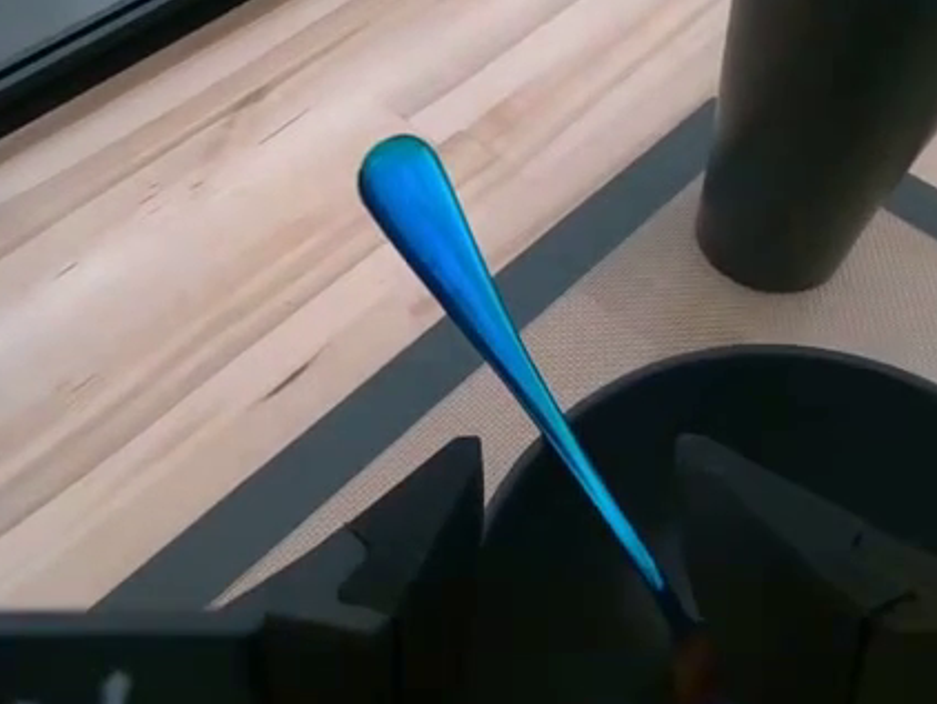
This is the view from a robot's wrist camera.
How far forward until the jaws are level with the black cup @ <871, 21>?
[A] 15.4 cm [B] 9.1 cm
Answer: [B] 9.1 cm
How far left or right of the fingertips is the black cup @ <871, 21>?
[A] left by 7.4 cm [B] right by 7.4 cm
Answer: [B] right by 7.4 cm
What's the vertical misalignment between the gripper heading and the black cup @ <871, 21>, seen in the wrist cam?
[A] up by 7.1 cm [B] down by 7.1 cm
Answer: [A] up by 7.1 cm
